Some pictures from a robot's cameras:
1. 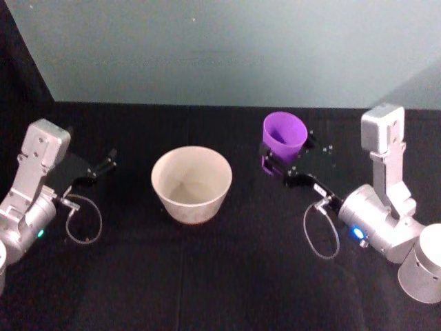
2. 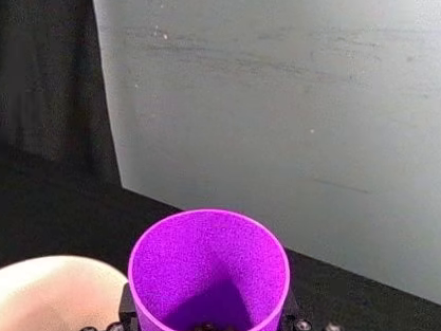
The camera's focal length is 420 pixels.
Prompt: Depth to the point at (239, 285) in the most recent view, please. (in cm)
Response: 16.6 centimeters.

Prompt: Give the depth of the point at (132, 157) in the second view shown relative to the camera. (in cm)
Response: 101.1 centimeters.

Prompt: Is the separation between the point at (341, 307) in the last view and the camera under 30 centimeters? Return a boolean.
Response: False

